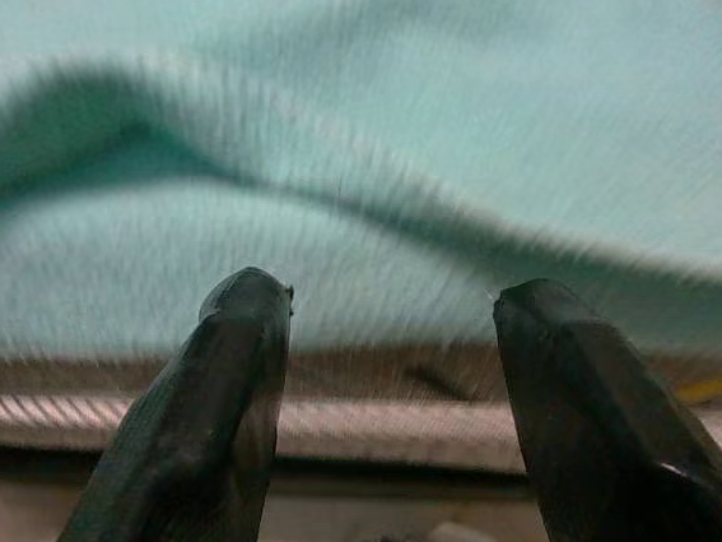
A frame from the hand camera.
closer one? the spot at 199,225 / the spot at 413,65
Of the spot at 199,225 and the spot at 413,65, the shallower in depth is the spot at 199,225.
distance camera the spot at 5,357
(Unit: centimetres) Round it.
In this image, the depth of the spot at 5,357 is roughly 12 centimetres.
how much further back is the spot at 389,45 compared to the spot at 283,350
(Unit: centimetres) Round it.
In this image, the spot at 389,45 is behind the spot at 283,350 by roughly 4 centimetres.
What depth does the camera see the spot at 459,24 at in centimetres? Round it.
The camera sees the spot at 459,24 at a depth of 14 centimetres.
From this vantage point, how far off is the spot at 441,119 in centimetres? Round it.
From the look of it, the spot at 441,119 is 13 centimetres from the camera.
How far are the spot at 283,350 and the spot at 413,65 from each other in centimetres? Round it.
As the crow flies, the spot at 283,350 to the spot at 413,65 is 8 centimetres.
